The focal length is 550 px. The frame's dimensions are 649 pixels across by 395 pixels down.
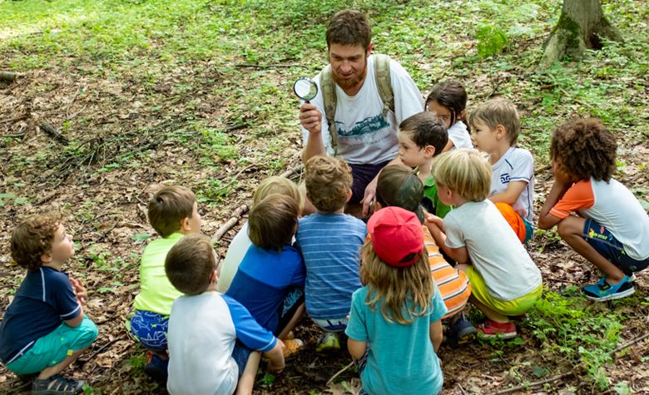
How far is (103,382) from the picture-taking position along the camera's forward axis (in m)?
3.90

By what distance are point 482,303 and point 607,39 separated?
566 cm

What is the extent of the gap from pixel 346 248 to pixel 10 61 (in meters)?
9.34

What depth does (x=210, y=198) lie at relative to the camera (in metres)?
6.08

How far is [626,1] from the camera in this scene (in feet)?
29.9

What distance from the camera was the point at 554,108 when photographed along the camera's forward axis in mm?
6633

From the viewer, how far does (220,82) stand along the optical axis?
885cm

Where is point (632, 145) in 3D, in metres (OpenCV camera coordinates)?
(3.26, -0.55, 5.79)

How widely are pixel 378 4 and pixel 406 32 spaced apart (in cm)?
171

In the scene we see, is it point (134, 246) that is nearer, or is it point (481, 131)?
point (481, 131)

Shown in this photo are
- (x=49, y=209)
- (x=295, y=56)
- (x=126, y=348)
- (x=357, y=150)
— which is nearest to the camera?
(x=126, y=348)

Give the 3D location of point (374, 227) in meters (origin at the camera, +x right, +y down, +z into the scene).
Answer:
(0.26, 0.16, 2.90)

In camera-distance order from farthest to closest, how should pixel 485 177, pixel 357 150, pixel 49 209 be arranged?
pixel 49 209
pixel 357 150
pixel 485 177

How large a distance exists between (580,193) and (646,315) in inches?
37.7

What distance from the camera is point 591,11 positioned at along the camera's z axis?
7.52 metres

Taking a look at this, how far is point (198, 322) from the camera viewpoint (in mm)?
3201

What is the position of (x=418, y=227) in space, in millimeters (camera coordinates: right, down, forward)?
(501, 159, 2904)

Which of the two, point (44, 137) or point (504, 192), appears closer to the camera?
point (504, 192)

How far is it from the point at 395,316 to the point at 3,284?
13.1 feet

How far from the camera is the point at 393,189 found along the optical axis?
3.67 m

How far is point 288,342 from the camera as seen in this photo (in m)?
3.96

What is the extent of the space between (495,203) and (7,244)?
489cm

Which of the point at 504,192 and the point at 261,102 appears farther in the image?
the point at 261,102
